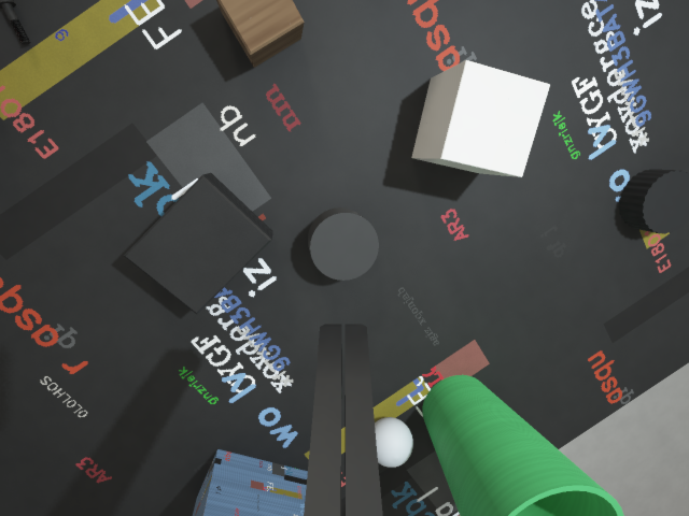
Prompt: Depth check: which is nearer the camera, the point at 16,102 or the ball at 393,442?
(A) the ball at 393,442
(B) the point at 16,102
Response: B

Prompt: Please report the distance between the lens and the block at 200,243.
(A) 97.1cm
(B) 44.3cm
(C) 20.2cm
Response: C

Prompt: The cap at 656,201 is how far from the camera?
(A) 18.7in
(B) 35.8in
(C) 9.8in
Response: C

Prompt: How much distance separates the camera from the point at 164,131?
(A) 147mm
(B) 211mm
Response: B

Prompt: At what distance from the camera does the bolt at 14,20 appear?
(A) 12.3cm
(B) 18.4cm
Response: B

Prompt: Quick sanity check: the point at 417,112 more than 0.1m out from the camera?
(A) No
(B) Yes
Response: B

